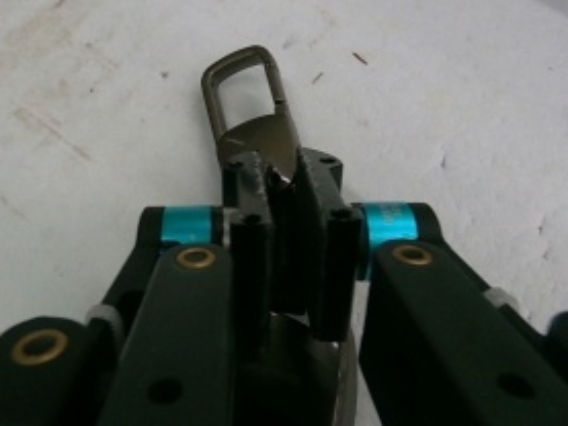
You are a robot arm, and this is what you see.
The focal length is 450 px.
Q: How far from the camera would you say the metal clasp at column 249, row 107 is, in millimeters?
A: roughly 124 mm
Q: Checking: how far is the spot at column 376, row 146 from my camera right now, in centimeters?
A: roughly 12.1 cm
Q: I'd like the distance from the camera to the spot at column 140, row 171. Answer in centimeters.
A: roughly 11.5 cm
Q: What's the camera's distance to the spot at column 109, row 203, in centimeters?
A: roughly 11.1 cm
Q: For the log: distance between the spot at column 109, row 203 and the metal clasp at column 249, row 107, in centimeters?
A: roughly 4.6 cm
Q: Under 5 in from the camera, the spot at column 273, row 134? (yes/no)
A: yes
